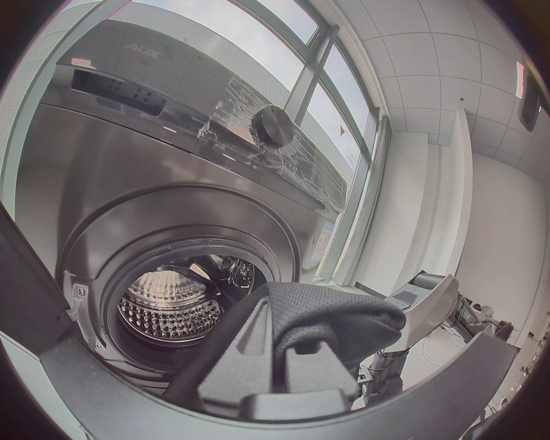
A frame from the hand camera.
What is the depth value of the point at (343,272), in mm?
1942

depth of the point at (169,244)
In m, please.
0.150

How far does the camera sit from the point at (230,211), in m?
0.192

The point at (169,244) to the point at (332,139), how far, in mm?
1675

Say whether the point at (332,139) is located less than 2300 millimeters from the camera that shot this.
yes

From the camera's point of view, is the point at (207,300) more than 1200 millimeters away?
no

